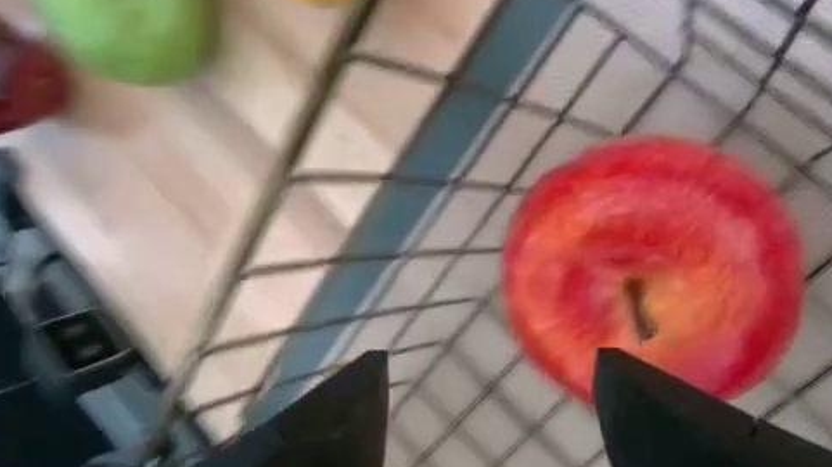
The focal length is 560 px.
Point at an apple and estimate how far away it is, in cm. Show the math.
Pixel: (651, 251)
Opposite edges: (502, 272), (799, 265)
Span in the image = sqrt((799 - 502)**2 + (272 - 265)**2) = 297 px
True span ~ 7.1 cm
Distance = focal length * true span / span in the image = 560 * 7.1 / 297 = 13.4 cm
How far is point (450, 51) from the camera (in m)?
0.221
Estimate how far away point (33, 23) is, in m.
0.356
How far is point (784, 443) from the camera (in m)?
0.066
